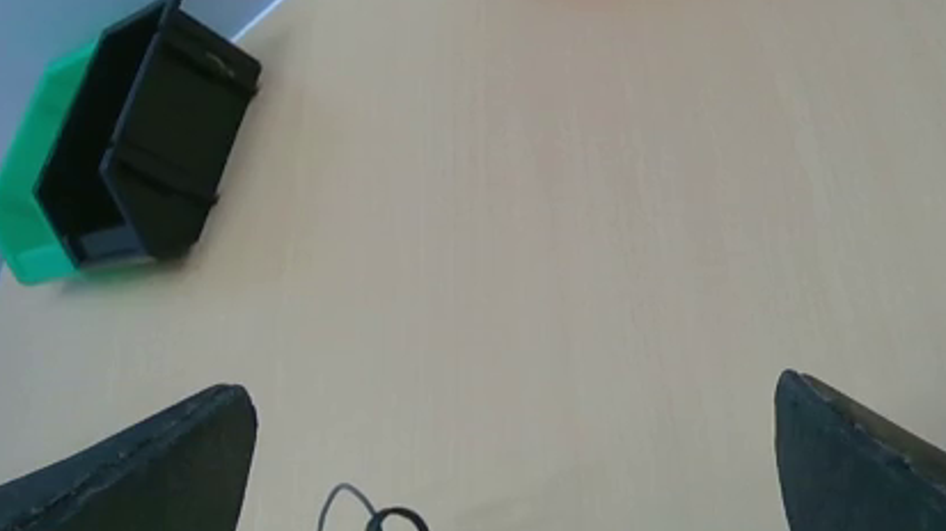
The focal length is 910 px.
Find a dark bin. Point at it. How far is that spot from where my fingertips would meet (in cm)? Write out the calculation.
Where the fingertips would meet: pixel (511, 400), depth ~ 14.9 cm
Dark bin: pixel (133, 168), depth ~ 55.7 cm
Ahead = object depth - fingertip depth = 55.7 - 14.9 = 40.8 cm
Right of the fingertips ~ -24.8 cm
Down from the fingertips ~ -9.1 cm
Distance = sqrt(ahead**2 + right**2 + down**2) = sqrt(40.8**2 + (-24.8)**2 + (-9.1)**2) = 48.6 cm
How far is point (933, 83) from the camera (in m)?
0.29
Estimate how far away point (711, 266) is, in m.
0.32
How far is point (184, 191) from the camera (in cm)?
58.8
